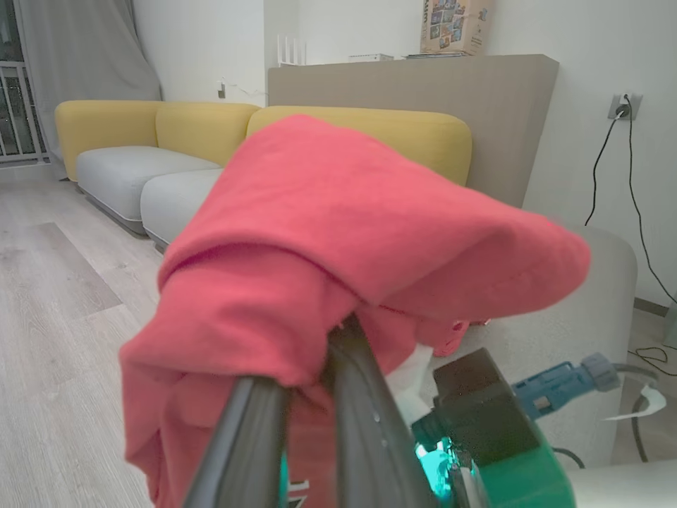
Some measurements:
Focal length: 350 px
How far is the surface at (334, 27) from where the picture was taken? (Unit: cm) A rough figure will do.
205 cm
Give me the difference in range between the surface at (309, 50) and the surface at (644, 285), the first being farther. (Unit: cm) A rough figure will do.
86 cm
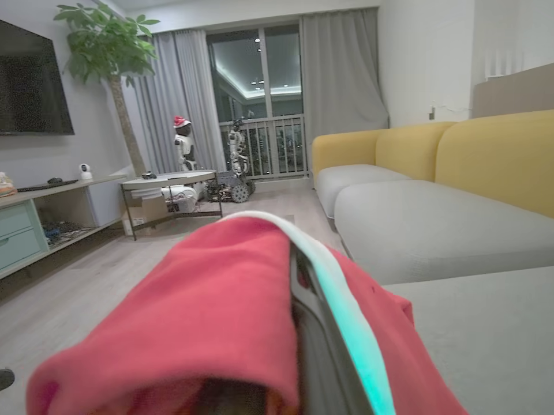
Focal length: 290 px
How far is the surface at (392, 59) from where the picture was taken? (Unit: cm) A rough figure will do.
321 cm
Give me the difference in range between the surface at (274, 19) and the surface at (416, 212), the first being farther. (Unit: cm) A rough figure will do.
253 cm
